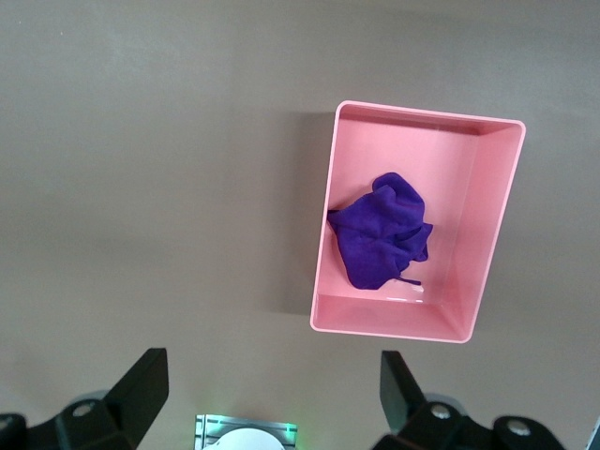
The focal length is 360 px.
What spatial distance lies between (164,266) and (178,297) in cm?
6.0

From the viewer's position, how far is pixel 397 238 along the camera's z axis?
547 mm

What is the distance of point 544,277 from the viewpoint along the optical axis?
0.613m

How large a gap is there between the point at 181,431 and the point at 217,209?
0.462m

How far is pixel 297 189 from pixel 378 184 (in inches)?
4.91

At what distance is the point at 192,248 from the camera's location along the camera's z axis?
23.59 inches

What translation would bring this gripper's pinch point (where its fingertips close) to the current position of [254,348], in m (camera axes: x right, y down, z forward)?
(-0.076, 0.160, 0.490)

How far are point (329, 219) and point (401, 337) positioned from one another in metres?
0.205

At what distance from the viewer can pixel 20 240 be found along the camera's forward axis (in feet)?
1.949

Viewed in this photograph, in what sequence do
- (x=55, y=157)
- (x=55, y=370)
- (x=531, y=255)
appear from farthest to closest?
1. (x=55, y=370)
2. (x=531, y=255)
3. (x=55, y=157)

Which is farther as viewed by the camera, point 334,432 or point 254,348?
point 334,432

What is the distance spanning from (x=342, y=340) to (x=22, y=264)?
1.853 ft

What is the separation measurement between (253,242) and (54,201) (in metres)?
0.324

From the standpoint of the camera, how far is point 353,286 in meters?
0.599

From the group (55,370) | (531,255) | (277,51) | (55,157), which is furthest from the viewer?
(55,370)

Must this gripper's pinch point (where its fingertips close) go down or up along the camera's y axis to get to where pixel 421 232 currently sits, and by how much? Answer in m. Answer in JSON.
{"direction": "up", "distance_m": 0.052}

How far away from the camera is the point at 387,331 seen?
537 mm

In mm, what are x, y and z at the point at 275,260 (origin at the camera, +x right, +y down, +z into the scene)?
(-45, 56, 605)

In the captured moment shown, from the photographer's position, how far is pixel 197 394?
2.240 ft

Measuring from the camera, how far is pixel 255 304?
0.629 m

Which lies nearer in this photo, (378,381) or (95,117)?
(95,117)

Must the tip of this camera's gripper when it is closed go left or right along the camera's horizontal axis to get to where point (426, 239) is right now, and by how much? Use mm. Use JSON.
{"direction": "right", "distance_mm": 198}

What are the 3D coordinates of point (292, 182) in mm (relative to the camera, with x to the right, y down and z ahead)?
(-16, -69, 569)

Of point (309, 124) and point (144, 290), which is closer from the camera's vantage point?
point (309, 124)

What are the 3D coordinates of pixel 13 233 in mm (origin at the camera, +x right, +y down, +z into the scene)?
(-475, 12, 591)

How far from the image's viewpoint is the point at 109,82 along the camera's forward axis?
526 mm

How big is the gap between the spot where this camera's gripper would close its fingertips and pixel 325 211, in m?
0.329
